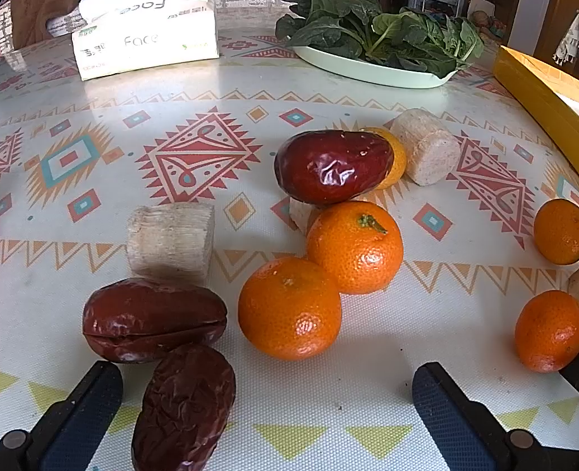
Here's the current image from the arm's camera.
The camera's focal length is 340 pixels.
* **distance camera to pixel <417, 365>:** 0.116 m
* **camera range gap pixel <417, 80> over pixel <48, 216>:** 0.104 m
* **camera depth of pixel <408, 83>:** 0.263 m
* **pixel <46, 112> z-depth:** 0.242 m
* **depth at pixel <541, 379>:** 0.110 m
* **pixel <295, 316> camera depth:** 0.099 m
